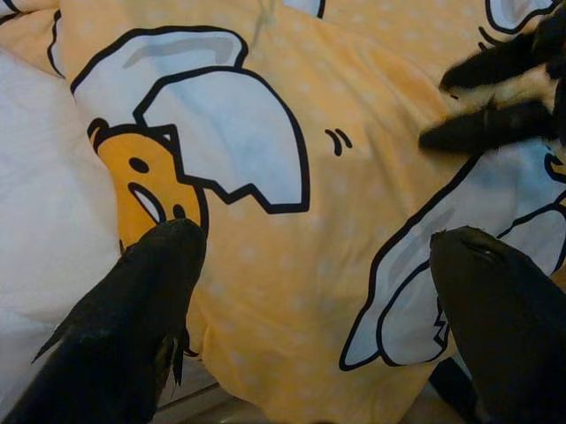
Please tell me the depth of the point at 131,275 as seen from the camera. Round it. 0.07 m
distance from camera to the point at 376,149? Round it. 0.26 m
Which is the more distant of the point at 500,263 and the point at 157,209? the point at 157,209
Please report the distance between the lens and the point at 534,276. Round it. 0.07 m
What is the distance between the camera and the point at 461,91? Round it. 0.29 m
